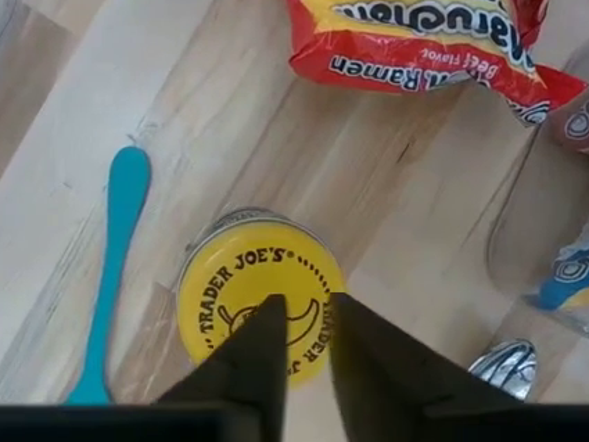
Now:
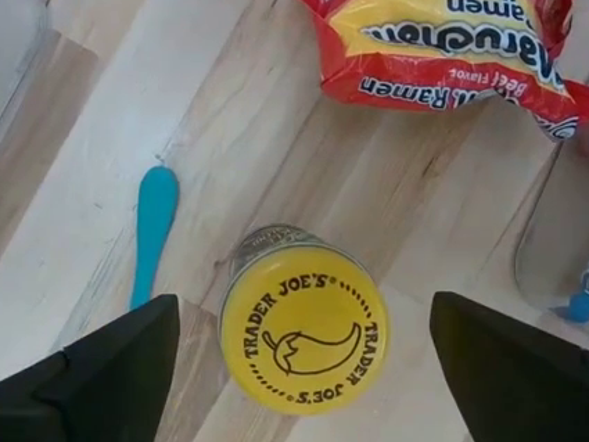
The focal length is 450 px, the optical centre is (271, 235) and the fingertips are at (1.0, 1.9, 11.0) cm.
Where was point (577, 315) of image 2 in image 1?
[547, 302]
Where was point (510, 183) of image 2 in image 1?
[485, 171]
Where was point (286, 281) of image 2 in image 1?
[242, 254]
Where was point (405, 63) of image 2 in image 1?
[376, 41]
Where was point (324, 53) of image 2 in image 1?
[295, 30]
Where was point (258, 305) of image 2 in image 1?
[214, 279]
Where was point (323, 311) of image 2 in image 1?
[280, 285]
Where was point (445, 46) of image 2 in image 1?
[417, 26]
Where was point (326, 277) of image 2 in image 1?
[283, 251]
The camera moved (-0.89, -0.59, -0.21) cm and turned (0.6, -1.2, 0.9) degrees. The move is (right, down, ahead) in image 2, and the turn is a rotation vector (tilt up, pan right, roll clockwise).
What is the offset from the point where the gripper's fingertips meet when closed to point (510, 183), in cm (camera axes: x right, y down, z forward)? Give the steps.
Match in image 1: (485, 171)
Lens distortion: small
Corrected for the turn = (485, 171) rotated by (-0.6, 1.2, -0.9) degrees = (495, 172)
Parallax in x = 495 - 510 = -15 px
Pixels from centre = 495 - 271 = 224 px
Depth = (focal length * move right - pixels from centre * move ahead) / parallax = (450 * (-0.89) - 224 * (-0.21)) / (-15) = (-400.5 - (-47.04)) / (-15) = -353.46 / (-15) = 23.6 cm
Right of the camera = (x - centre x) * depth / focal length = (510 - 271) * 23.6 / 450 = 12.5 cm
Down from the camera = (y - centre y) * depth / focal length = (183 - 235) * 23.6 / 450 = -2.7 cm
From the fingertips = (right, down, depth) - fingertips = (12.5, -2.7, 23.6) - (1.0, 1.9, 11.0) = (11.5, -4.6, 12.6) cm
Between the fingers? no
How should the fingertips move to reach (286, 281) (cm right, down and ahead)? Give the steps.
Match in image 1: (242, 254)
Lens distortion: small
Corrected for the turn = (242, 254) rotated by (-0.6, 1.2, -0.9) degrees = (252, 259)
Parallax in x = 252 - 286 = -34 px
Pixels from centre = 252 - 271 = -19 px
Depth = (focal length * move right - pixels from centre * move ahead) / parallax = (450 * (-0.89) - (-19) * (-0.21)) / (-34) = (-400.5 - 3.99) / (-34) = -404.49 / (-34) = 11.9 cm
Right of the camera = (x - centre x) * depth / focal length = (286 - 271) * 11.9 / 450 = 0.4 cm
Down from the camera = (y - centre y) * depth / focal length = (281 - 235) * 11.9 / 450 = 1.2 cm
From the fingertips = (right, down, depth) - fingertips = (0.4, 1.2, 11.9) - (1.0, 1.9, 11.0) = (-0.6, -0.7, 0.9) cm
Between the fingers? maybe
